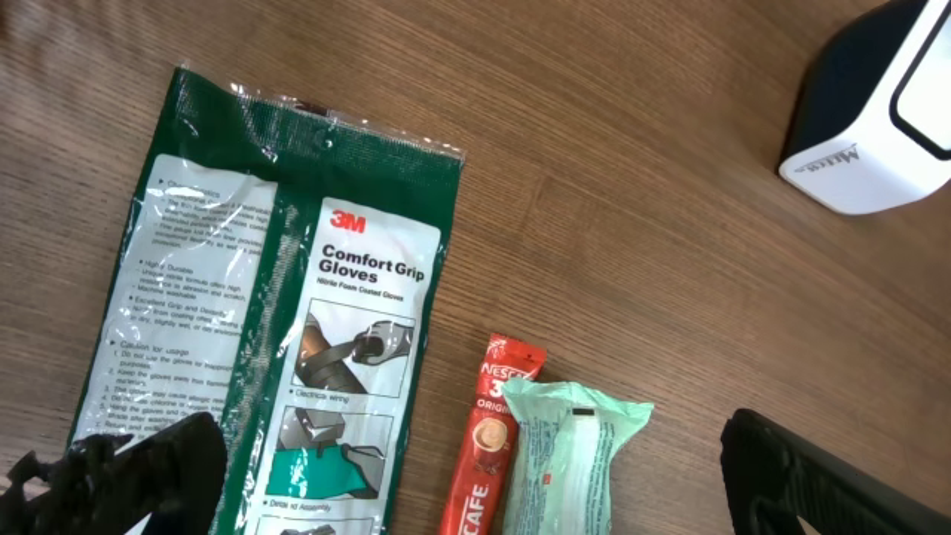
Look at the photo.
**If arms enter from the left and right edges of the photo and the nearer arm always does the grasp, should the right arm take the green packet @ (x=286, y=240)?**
no

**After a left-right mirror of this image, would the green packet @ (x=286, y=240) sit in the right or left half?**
right

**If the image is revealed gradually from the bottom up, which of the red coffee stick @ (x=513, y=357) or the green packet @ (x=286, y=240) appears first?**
the red coffee stick

